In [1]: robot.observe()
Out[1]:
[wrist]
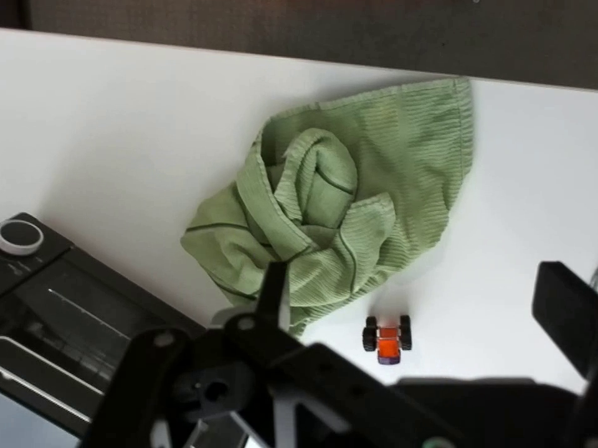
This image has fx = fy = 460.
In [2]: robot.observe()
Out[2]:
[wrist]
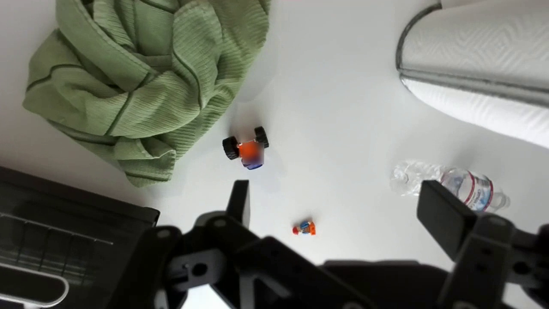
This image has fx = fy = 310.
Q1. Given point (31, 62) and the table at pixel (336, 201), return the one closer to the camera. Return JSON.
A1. {"answer": "point (31, 62)"}

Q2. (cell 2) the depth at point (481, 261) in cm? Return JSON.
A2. {"answer_cm": 9}

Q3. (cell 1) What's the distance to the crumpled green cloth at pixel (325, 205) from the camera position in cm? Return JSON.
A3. {"answer_cm": 48}

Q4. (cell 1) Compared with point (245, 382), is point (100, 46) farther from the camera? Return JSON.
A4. {"answer": true}

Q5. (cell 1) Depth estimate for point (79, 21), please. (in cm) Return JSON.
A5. {"answer_cm": 130}

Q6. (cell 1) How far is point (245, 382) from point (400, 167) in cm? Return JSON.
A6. {"answer_cm": 40}

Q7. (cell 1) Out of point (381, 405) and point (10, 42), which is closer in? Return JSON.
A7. {"answer": "point (381, 405)"}

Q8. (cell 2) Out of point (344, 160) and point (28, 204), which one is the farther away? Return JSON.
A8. {"answer": "point (344, 160)"}

